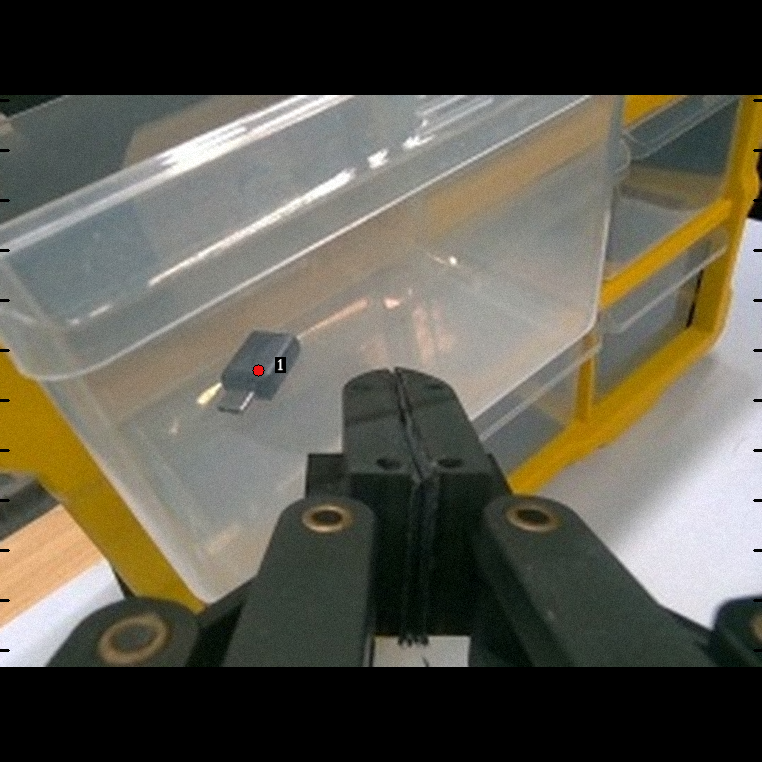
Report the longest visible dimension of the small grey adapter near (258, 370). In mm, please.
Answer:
approx. 24 millimeters
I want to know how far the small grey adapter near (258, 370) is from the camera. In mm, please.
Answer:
approx. 145 millimeters
